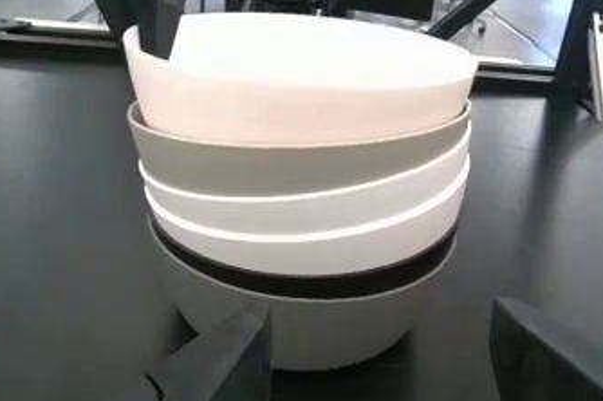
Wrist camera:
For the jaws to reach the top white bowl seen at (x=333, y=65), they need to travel 10 millimeters to the left, 31 millimeters up and 219 millimeters forward.
